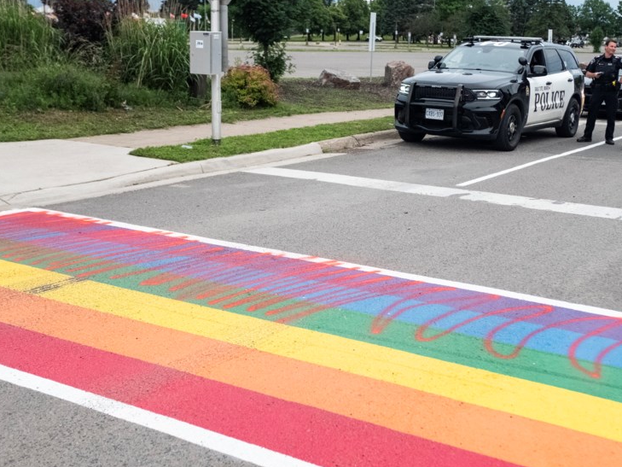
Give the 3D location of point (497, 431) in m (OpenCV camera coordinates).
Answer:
(0.90, 0.96, 3.82)

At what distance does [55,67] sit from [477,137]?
8.22 meters

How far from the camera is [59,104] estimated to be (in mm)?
15023

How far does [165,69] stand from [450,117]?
6533mm

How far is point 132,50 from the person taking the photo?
55.7ft

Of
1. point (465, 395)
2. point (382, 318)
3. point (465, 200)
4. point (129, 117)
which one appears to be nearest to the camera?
point (465, 395)

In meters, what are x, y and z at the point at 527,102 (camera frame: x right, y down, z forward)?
(3.94, -2.38, 14.30)

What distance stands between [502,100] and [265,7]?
8262 millimetres

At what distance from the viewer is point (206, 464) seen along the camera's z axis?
350cm

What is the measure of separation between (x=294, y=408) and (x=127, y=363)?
110cm

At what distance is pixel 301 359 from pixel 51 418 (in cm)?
140

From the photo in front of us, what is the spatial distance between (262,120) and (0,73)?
5042mm

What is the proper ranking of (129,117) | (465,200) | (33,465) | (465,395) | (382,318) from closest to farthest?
(33,465), (465,395), (382,318), (465,200), (129,117)

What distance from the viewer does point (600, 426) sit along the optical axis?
12.7 feet

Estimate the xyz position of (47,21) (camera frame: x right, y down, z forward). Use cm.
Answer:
(-553, -445, 1693)

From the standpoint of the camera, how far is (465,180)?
1087 centimetres

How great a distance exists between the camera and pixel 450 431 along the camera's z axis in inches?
150

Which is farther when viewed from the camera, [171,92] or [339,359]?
[171,92]

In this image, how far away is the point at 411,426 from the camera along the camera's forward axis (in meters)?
3.86

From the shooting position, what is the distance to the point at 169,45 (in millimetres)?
16946

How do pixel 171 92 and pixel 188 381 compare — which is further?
pixel 171 92

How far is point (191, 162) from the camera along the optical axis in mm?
11136
